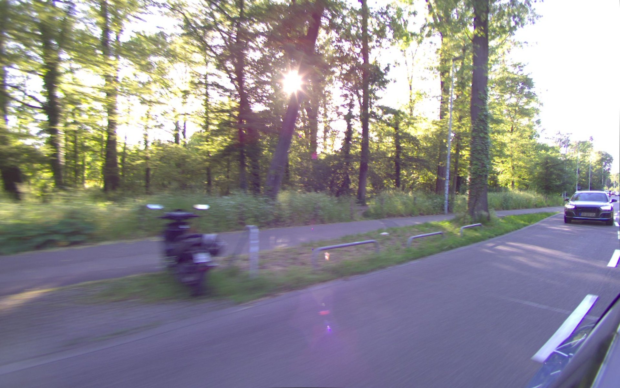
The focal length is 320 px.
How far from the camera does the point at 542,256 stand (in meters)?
7.65

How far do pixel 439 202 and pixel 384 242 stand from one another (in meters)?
10.6

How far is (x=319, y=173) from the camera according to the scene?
2011 cm

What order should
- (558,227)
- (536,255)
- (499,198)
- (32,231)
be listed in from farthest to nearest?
(499,198) > (558,227) > (536,255) > (32,231)

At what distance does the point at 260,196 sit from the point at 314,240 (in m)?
3.21

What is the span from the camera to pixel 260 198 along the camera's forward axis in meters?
11.1

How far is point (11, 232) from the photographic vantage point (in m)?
6.57

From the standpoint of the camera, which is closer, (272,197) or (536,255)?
(536,255)

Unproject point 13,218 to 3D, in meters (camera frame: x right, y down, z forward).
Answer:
(-6.14, 0.56, 6.73)

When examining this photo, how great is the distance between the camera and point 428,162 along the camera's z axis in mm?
25741

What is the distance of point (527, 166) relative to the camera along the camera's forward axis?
1520 inches

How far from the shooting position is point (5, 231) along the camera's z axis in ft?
22.0

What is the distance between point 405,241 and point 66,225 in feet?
28.0

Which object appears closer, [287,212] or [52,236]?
[52,236]

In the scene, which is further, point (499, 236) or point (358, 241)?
point (499, 236)

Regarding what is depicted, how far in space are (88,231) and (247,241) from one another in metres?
3.84

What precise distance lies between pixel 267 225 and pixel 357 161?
14365 mm

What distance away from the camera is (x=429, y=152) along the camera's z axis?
20.7m

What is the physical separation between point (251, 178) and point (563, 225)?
15.4 metres

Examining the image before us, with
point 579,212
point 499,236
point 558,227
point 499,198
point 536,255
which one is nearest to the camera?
point 536,255

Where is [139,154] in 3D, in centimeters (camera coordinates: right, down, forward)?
(-1074, -222, 2065)

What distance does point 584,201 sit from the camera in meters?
16.0

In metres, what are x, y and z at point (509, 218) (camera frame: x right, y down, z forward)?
(10.31, 1.36, 16.26)
